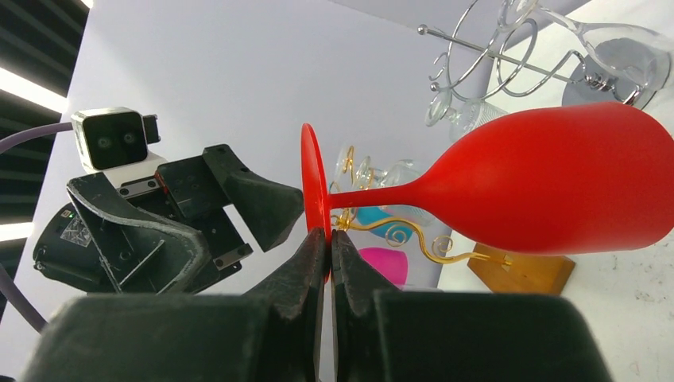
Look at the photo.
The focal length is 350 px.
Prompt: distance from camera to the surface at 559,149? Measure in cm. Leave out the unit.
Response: 15.3

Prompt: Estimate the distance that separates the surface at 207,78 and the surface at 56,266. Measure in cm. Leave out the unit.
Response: 59.9

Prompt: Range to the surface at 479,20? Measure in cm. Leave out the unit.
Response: 75.4

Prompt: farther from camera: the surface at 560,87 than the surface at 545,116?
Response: Yes

